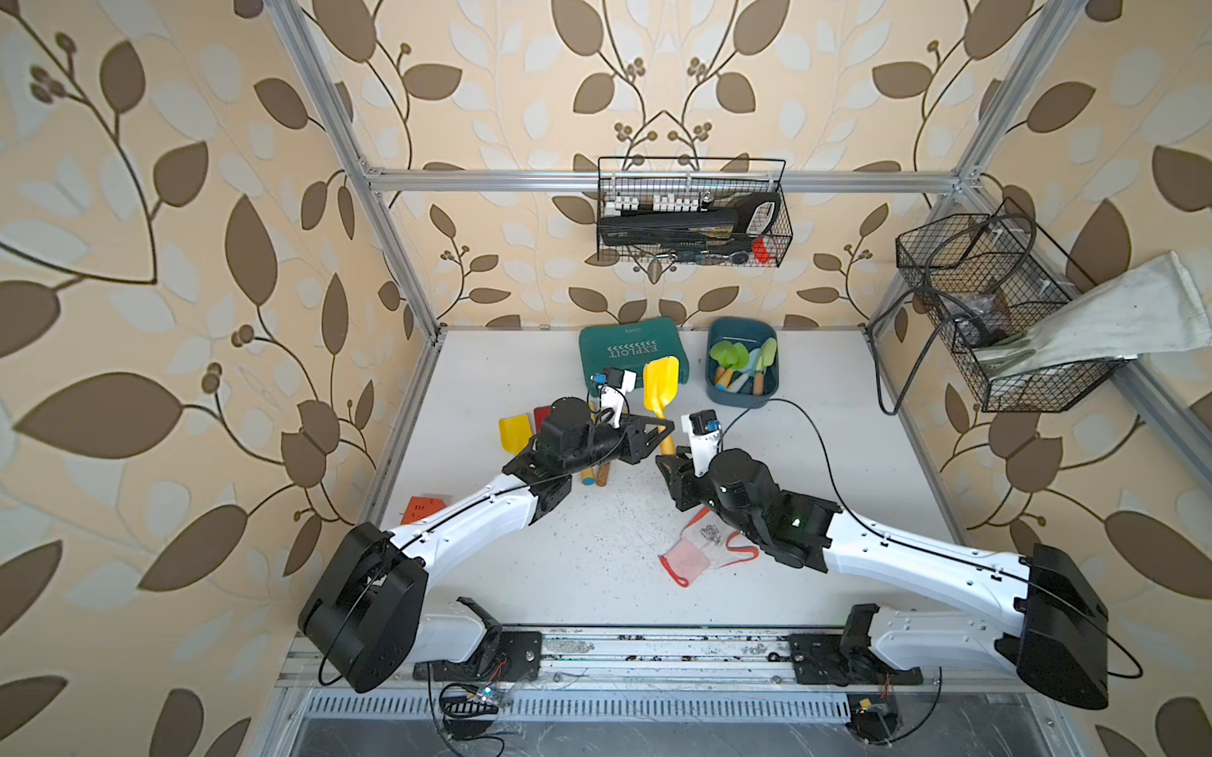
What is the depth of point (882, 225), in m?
1.025
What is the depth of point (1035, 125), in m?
0.792
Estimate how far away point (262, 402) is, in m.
0.708
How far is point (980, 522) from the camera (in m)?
0.907
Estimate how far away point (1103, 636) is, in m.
0.439
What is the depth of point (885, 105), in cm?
83.9
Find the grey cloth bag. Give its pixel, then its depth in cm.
(1093, 326), 60.8 cm
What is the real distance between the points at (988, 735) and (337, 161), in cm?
145.9
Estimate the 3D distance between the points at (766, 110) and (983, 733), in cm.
106.9
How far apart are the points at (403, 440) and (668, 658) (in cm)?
71.4
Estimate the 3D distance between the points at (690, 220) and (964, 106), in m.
0.540
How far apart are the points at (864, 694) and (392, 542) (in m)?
0.741
